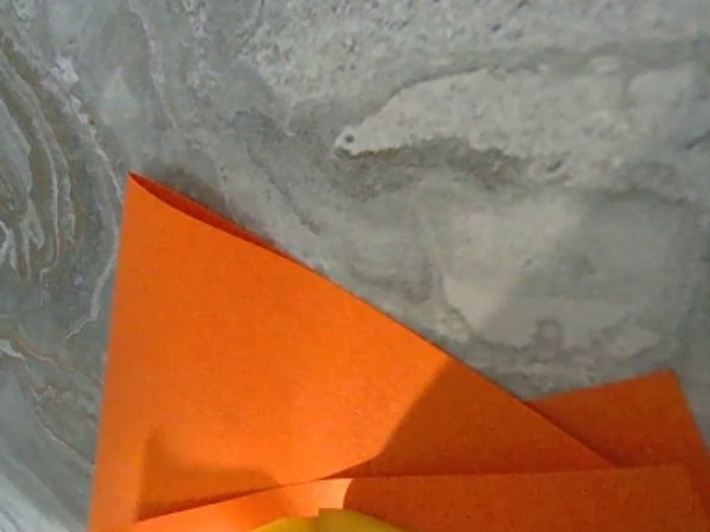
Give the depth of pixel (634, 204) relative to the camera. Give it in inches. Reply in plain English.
Measured from the camera, pixel (634, 204) is 2.5 in away.
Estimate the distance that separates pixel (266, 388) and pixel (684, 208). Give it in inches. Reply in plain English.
The Euclidean distance from pixel (266, 388) to pixel (684, 208) measures 2.2 in.
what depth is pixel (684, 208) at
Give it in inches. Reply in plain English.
The picture puts pixel (684, 208) at a depth of 2.4 in.
